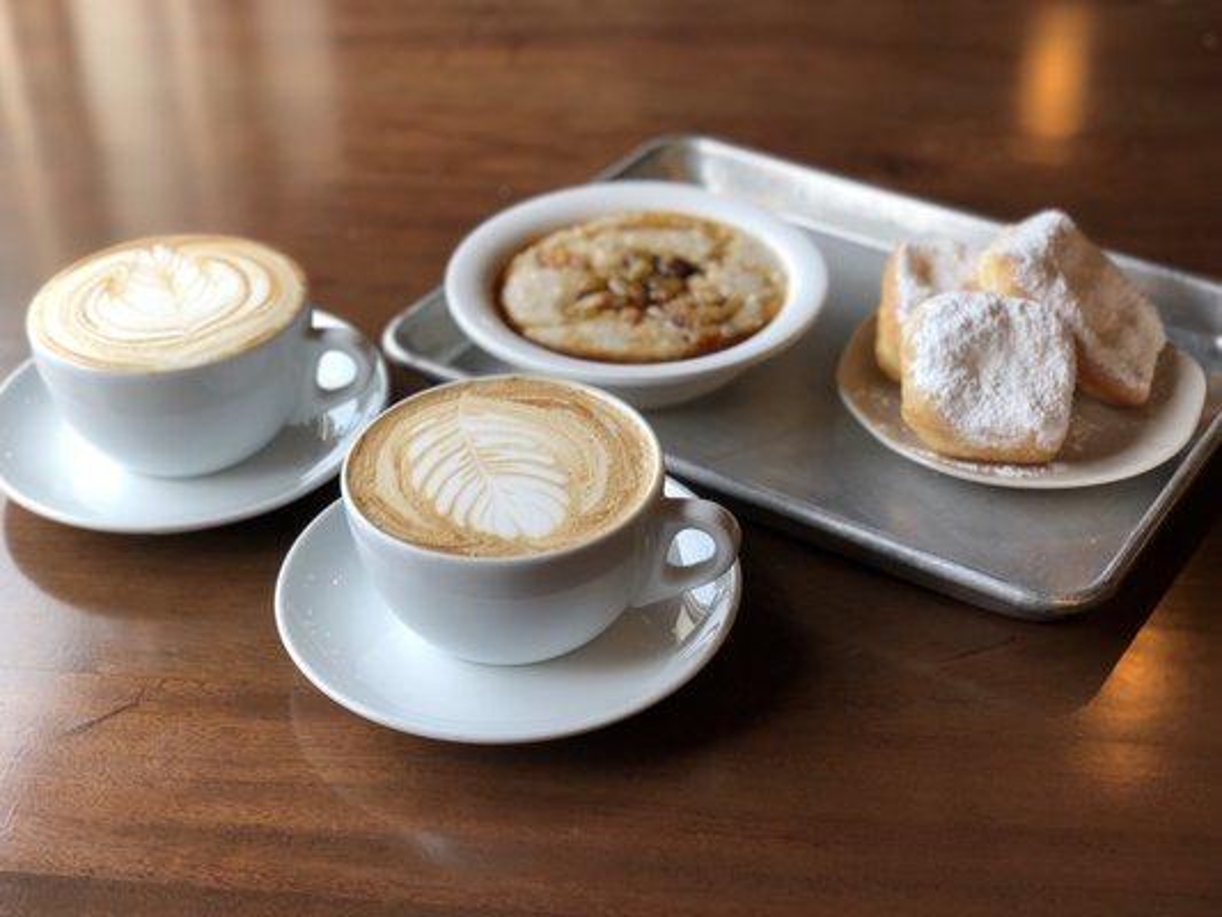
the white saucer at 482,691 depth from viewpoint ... 0.816 m
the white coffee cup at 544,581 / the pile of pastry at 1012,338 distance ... 0.231 m
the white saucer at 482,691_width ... 0.141 m
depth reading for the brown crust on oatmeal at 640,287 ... 0.989 m
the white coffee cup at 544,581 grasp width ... 0.117 m
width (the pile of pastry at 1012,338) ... 0.108 m
